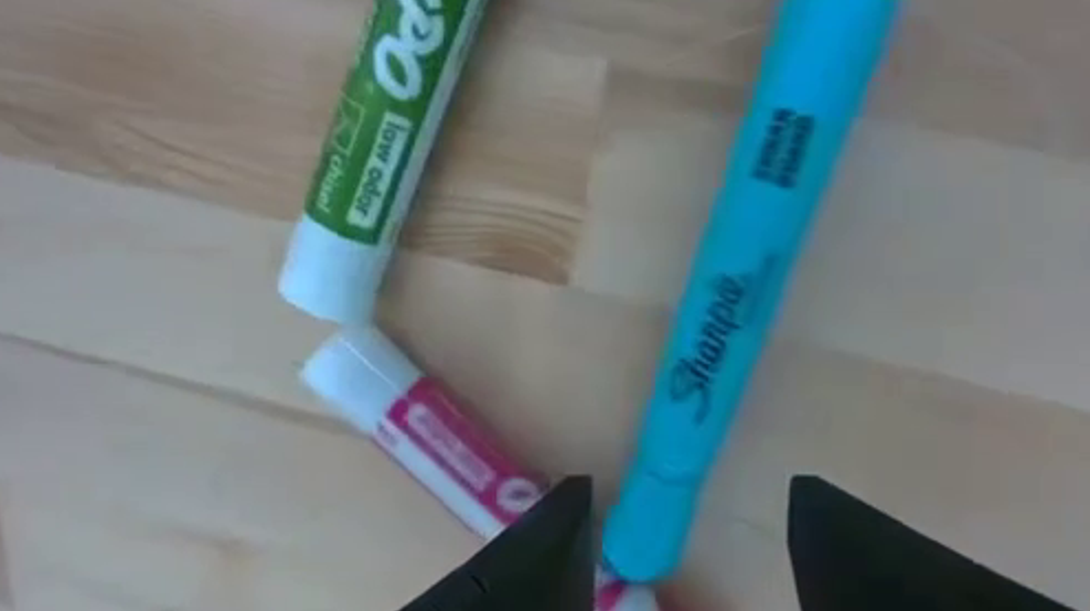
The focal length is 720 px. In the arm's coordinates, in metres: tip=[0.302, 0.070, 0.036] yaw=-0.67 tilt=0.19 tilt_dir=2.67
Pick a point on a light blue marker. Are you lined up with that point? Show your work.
Light blue marker: pixel (731, 305)
Spot straight below the gripper: (701, 441)
Error right in the picture ≈ 0.004 m
Error up in the picture ≈ 0.025 m
Picture right, in the arm's axes = (cos(yaw), sin(yaw)) = (cos(-0.67), sin(-0.67)) = (0.784, -0.621)
Picture up, in the arm's axes = (-sin(yaw), cos(yaw)) = (0.621, 0.784)
Move = error right · picture right + error up · picture up = 0.004 · (0.784, -0.621) + 0.025 · (0.621, 0.784) = (0.019, 0.017) m
New position = tip + move = (0.302, 0.070) + (0.019, 0.017) = (0.321, 0.087) m
Length of the move = √(0.019² + 0.017²) = 0.025 m
Lined up (within 0.02 m)? 0.025 ≥ 0.02, so no
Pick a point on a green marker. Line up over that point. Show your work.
Green marker: pixel (382, 131)
Spot straight below the gripper: (701, 441)
Error right in the picture ≈ -0.056 m
Error up in the picture ≈ 0.050 m
Picture right, in the arm's axes = (cos(yaw), sin(yaw)) = (cos(-0.67), sin(-0.67)) = (0.784, -0.621)
Picture up, in the arm's axes = (-sin(yaw), cos(yaw)) = (0.621, 0.784)
Move = error right · picture right + error up · picture up = -0.056 · (0.784, -0.621) + 0.050 · (0.621, 0.784) = (-0.013, 0.074) m
New position = tip + move = (0.302, 0.070) + (-0.013, 0.074) = (0.289, 0.144) m
Length of the move = √((-0.013)² + 0.074²) = 0.075 m
Lined up before moving (within 0.02 m)? 0.075 ≥ 0.02, so no
